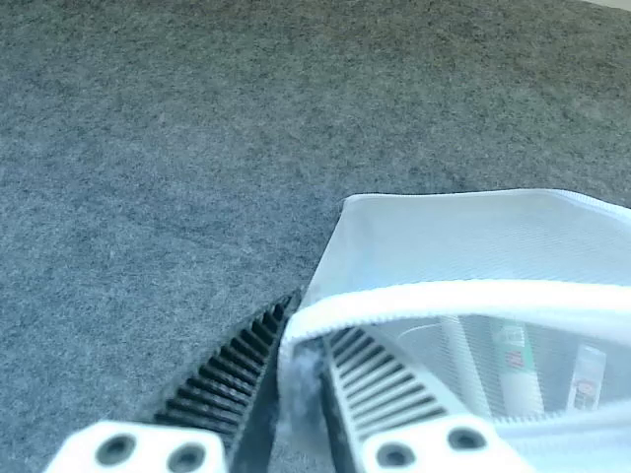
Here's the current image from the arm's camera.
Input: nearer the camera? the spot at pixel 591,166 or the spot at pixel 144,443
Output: the spot at pixel 144,443
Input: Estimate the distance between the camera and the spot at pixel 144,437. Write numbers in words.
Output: seven centimetres
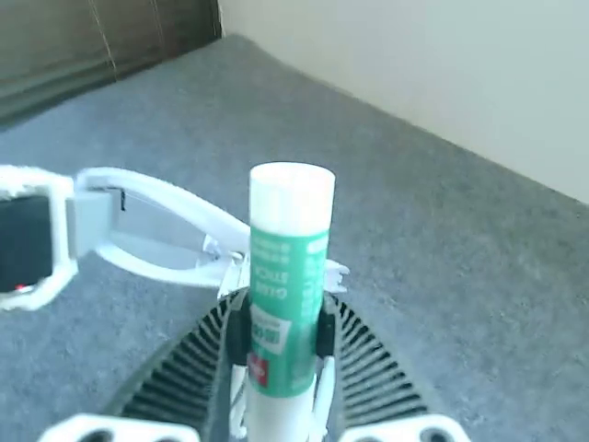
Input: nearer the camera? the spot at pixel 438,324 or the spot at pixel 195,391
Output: the spot at pixel 195,391
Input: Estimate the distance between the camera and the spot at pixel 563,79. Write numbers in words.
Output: thirty-nine centimetres
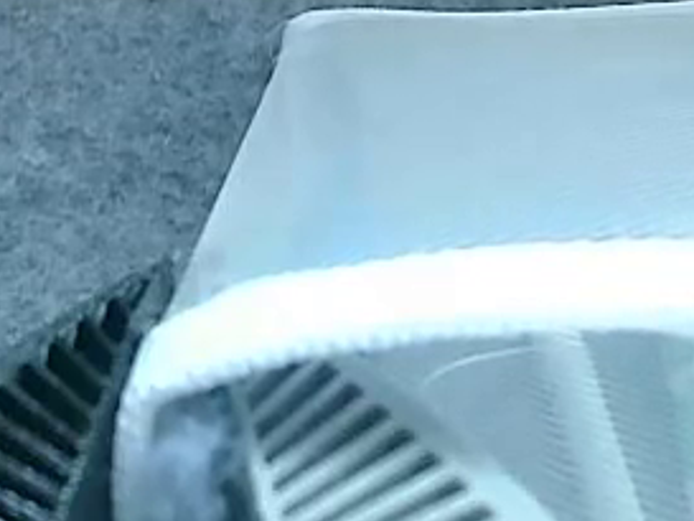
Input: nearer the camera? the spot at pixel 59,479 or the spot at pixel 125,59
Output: the spot at pixel 59,479
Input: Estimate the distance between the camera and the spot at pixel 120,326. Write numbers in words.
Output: twelve centimetres
